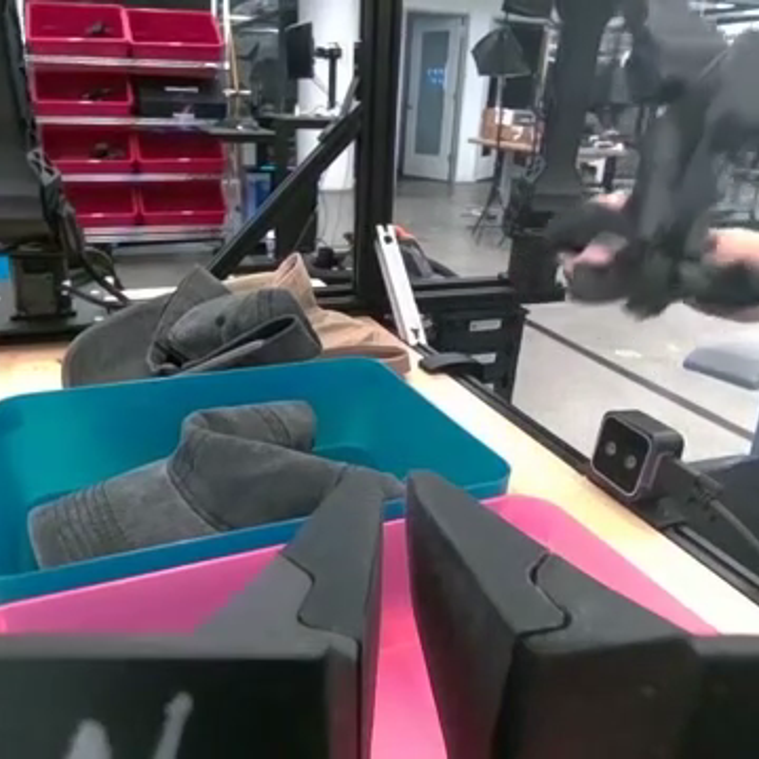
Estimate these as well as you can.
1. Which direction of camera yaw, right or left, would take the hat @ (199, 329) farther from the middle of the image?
right
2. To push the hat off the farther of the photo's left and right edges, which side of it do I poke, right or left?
left
